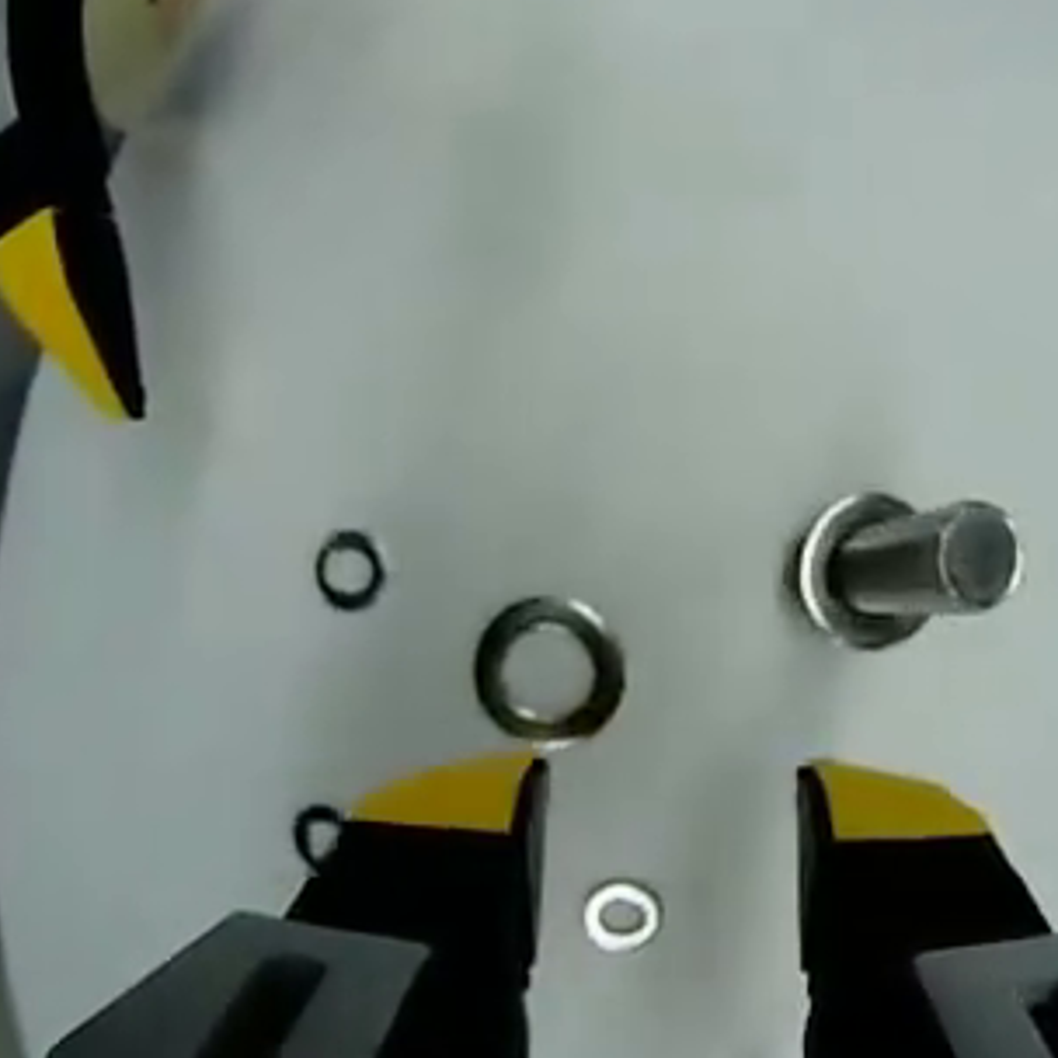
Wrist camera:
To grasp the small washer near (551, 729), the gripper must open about 0.035m.
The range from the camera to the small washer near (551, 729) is 0.162m.
